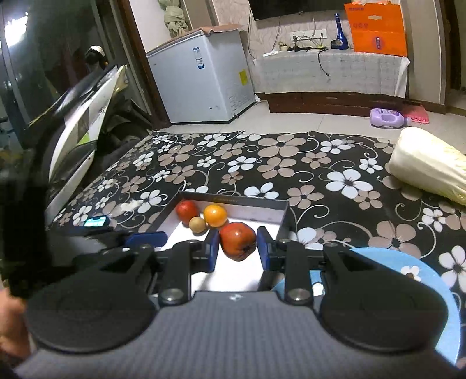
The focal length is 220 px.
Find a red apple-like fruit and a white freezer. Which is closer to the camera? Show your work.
Red apple-like fruit: at (237, 240), depth: about 13.3 cm
White freezer: at (204, 81), depth: about 171.9 cm
Compare the depths: 13.3 < 171.9
Closer to the camera: red apple-like fruit
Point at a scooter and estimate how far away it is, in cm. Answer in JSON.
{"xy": [81, 122], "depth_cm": 87.9}
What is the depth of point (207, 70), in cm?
163.7
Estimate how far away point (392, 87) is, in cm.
113.5
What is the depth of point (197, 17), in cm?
187.3
